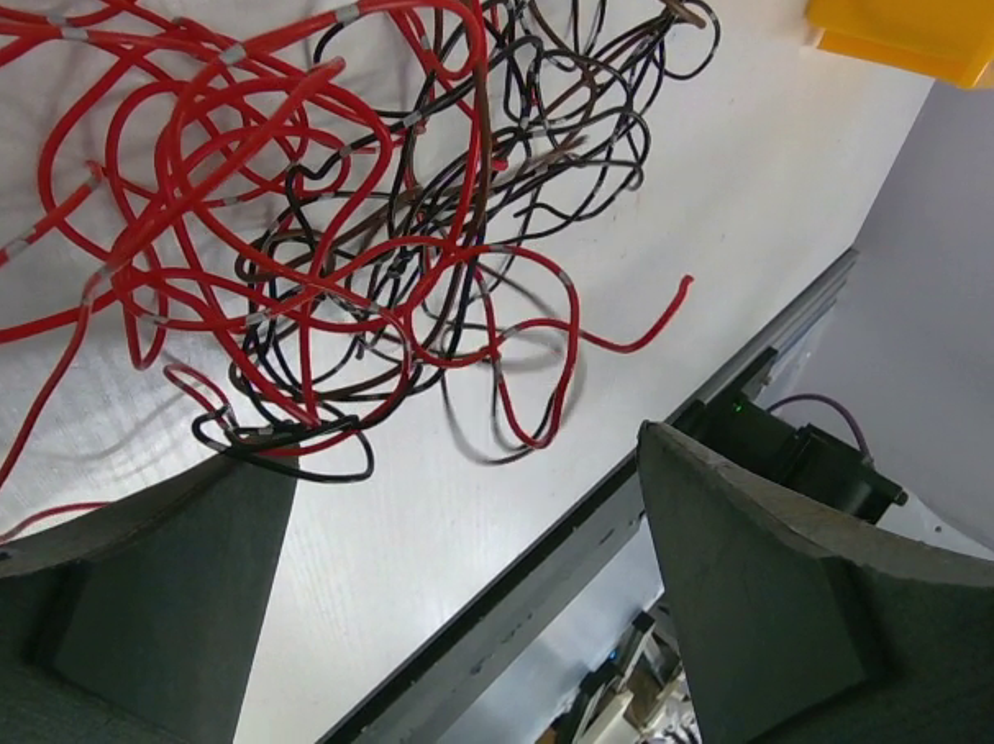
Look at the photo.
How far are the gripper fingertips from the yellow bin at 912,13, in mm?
Looks like 275 mm.

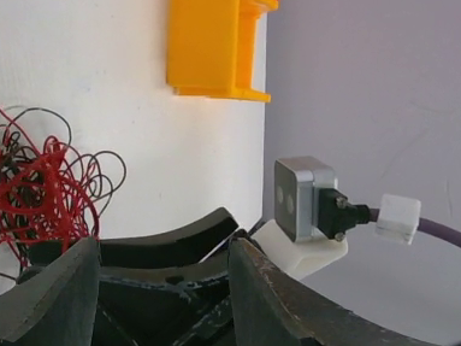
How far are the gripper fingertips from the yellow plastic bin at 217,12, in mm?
Looks like 369 mm.

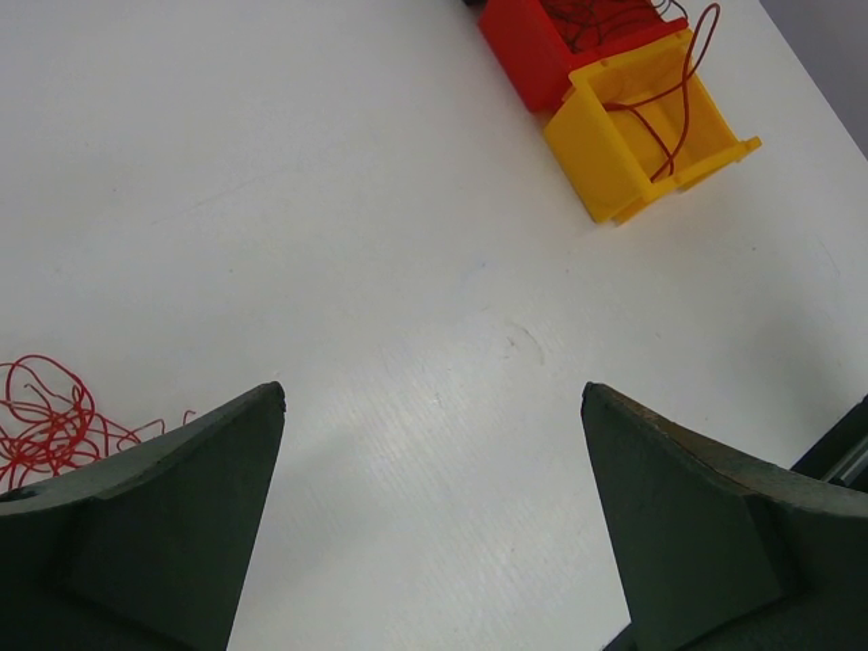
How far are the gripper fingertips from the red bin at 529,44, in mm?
Looks like 399 mm.

